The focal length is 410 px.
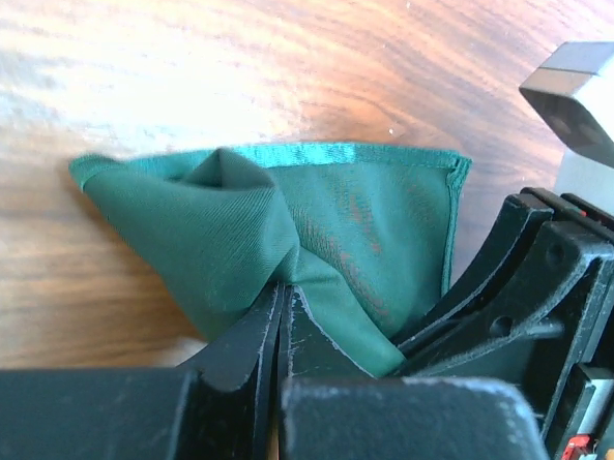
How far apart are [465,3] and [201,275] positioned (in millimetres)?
193

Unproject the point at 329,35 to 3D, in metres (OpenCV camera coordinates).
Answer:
(0.009, -0.080, 0.164)

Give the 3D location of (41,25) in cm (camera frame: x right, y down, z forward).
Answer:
(-7.5, -5.8, 11.3)

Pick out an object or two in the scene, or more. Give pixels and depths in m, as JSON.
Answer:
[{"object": "cloth", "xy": [280, 209], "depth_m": 0.134}]

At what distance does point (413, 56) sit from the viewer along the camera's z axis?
191mm

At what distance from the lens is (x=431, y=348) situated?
0.169m

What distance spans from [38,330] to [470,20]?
236 millimetres

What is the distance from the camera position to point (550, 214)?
15.9 centimetres

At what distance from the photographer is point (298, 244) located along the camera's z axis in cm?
14.9

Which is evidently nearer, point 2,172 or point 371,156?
point 2,172

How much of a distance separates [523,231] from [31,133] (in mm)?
174

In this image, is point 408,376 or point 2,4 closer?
point 2,4

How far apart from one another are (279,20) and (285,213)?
2.95 inches

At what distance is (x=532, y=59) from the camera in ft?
0.804

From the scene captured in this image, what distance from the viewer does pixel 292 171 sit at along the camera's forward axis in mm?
161

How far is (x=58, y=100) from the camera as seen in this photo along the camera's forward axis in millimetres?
117

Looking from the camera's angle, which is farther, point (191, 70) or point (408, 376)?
point (408, 376)

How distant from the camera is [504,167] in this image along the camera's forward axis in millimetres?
245
